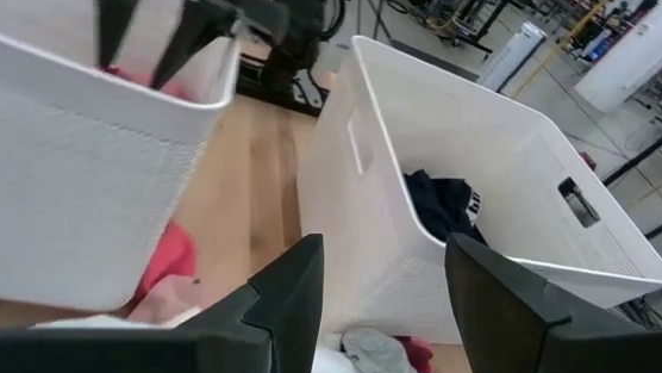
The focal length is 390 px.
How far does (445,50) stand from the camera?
13.672ft

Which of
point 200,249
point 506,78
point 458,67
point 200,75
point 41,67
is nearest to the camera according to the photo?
point 41,67

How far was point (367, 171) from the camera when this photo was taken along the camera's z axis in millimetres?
355

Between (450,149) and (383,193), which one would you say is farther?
(450,149)

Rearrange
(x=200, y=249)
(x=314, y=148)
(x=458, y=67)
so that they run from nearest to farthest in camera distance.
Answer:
(x=200, y=249), (x=314, y=148), (x=458, y=67)

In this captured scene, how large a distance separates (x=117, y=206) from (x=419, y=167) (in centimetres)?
47.0

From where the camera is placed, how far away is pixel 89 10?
412 mm

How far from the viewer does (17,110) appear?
18.8 centimetres

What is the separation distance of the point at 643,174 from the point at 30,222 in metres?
4.463

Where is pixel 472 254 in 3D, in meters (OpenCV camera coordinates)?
(0.032, 0.015, 0.087)

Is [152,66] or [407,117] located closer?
[152,66]

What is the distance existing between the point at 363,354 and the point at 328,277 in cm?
9.3

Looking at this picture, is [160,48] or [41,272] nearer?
[41,272]

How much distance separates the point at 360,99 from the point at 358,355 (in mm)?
242

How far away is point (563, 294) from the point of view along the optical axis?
6.7 cm

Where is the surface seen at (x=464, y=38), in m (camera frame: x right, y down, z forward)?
(1.584, -1.742, 4.470)

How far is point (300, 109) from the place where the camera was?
0.685 m

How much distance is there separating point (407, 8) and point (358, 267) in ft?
15.705

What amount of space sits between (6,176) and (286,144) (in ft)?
1.383

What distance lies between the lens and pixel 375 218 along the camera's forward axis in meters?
0.326

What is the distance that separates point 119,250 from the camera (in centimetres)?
26.5

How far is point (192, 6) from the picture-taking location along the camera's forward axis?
283mm

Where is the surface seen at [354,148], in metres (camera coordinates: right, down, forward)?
(0.024, -0.038, 0.389)
